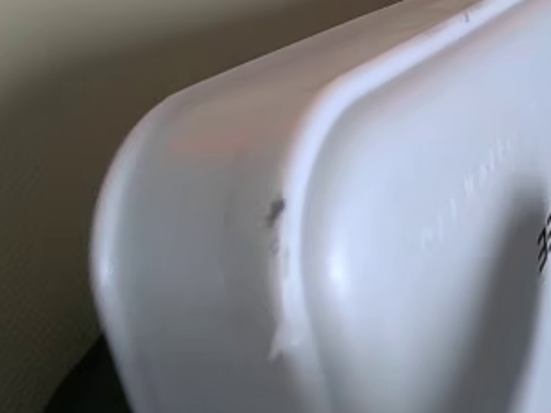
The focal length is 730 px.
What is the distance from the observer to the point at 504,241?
117mm

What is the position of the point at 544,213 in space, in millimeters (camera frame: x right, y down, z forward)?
(54, 1, 139)

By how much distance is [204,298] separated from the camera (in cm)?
7.5

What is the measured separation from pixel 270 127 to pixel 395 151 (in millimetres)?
16

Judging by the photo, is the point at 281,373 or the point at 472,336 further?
the point at 472,336

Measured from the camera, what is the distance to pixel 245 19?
0.14 metres

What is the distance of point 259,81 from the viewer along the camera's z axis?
89 millimetres

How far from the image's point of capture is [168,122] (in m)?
0.09

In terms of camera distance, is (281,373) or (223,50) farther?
(223,50)

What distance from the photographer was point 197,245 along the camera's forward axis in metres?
0.07

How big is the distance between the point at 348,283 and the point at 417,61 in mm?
38

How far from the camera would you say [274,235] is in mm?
71

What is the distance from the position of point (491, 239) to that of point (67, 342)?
65 millimetres

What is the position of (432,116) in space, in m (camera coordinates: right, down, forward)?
(0.020, -0.012, 0.093)

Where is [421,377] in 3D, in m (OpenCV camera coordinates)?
(0.018, 0.021, 0.088)

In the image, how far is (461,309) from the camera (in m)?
0.10

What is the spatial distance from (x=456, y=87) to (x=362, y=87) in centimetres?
2.2

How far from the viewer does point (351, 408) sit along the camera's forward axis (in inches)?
2.94

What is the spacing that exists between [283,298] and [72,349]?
0.169 ft

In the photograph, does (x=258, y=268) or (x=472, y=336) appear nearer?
(x=258, y=268)

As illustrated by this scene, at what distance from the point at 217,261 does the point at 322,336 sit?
0.01 metres
